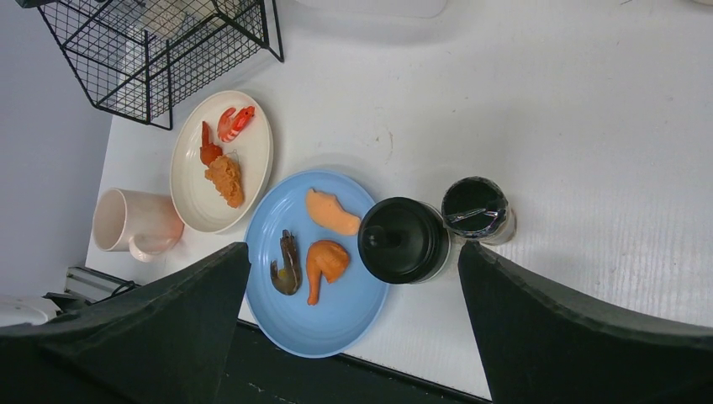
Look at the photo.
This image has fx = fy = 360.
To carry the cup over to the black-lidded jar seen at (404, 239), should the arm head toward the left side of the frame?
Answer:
no
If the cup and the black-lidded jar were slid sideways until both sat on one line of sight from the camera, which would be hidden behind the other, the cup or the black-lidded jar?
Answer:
the cup
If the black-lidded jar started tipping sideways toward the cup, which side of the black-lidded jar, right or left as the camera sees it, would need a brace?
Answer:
left
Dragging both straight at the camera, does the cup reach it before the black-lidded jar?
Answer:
no
